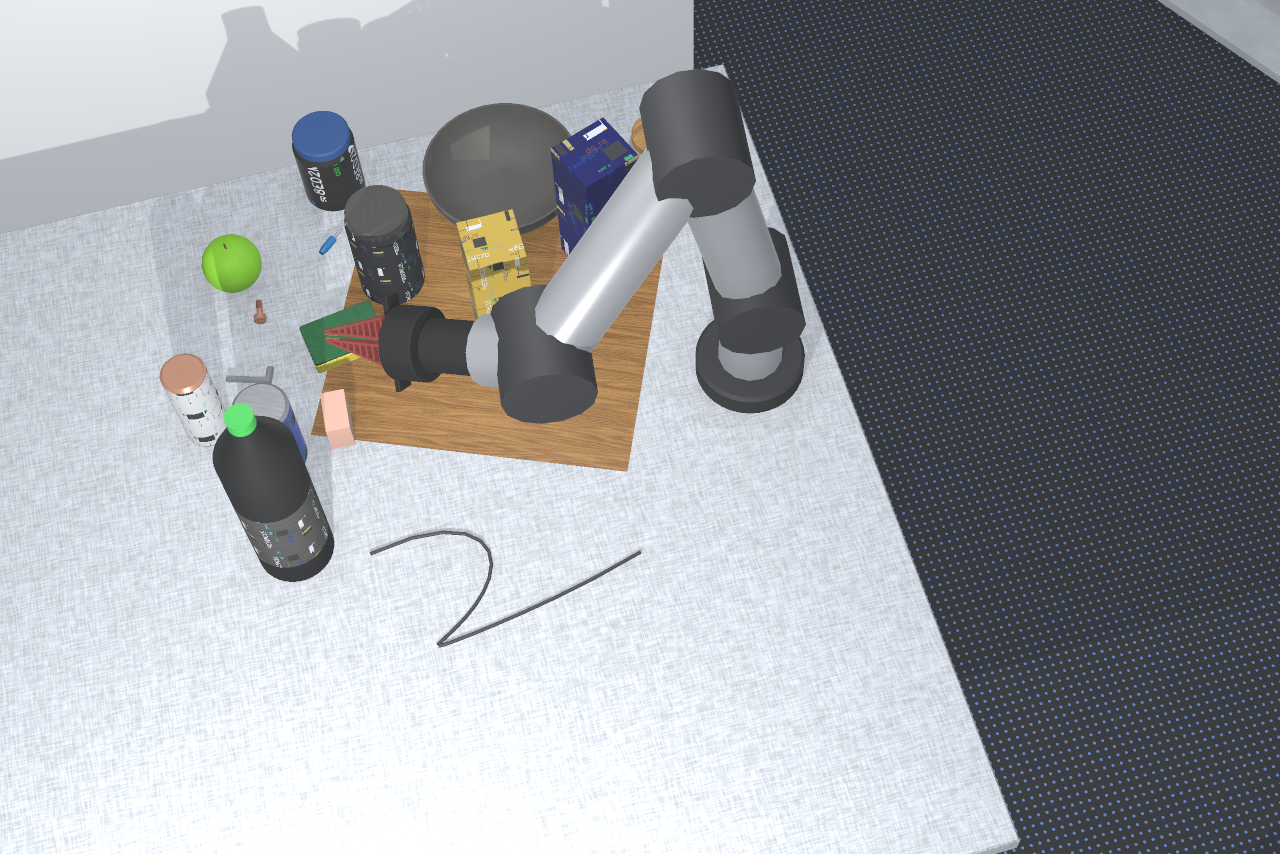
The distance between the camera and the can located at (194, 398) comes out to 212 centimetres.
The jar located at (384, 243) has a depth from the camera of 219 centimetres.
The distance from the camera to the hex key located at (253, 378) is 225 centimetres.
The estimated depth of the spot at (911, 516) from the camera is 316 centimetres.
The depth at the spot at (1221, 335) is 332 centimetres.
